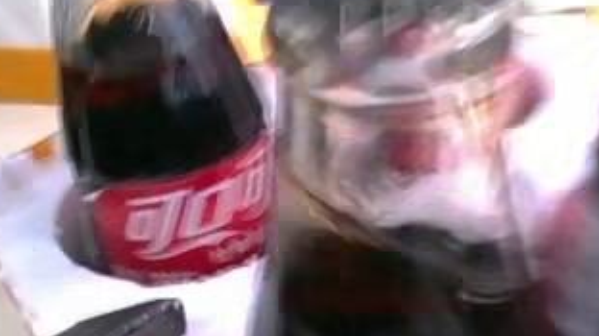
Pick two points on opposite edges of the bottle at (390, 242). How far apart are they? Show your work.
Actual span ≈ 3.4 cm
Endpoints: (270, 253), (519, 232)
Span in the image = √((519 - 270)² + (253 - 232)²) = 250 px
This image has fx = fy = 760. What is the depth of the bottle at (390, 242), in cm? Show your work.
Distance = focal length · actual span / span in the image = 760 · 3.4 / 250 = 10.3 cm
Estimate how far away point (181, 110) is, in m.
0.160
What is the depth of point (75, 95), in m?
0.160
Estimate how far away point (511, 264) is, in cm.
10.2
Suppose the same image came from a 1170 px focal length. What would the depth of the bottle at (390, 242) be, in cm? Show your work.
Distance = focal length · actual span / span in the image = 1170 · 3.4 / 250 = 15.9 cm
